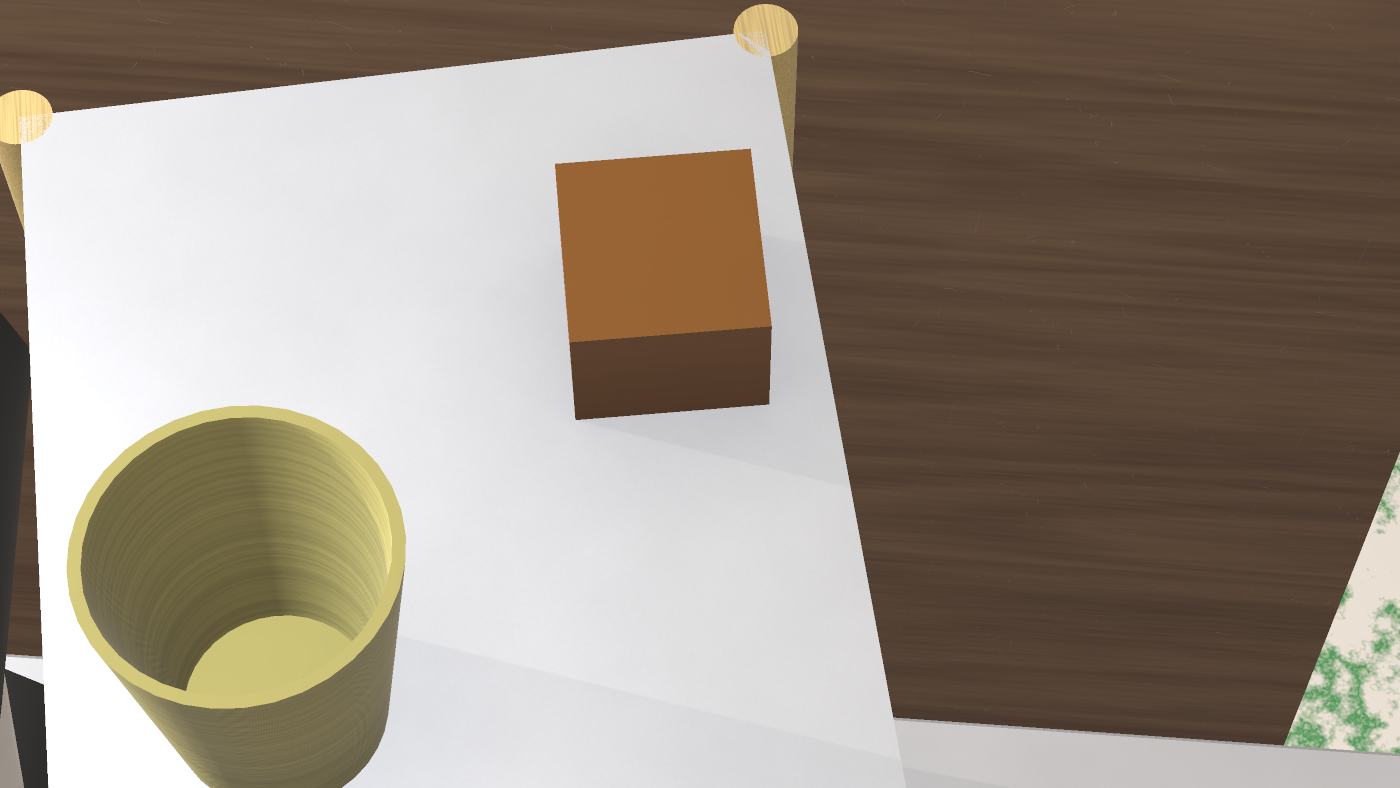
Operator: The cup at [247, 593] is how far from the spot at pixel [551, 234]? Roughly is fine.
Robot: It's about 130 mm.
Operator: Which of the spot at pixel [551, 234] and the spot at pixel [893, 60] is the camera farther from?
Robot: The spot at pixel [893, 60] is the farther one.
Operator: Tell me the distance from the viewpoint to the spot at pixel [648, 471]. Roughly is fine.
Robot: 785 mm or so.
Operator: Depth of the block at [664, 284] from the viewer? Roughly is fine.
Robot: Approximately 767 mm.
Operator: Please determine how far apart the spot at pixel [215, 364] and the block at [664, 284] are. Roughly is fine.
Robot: About 120 mm, straight-line.
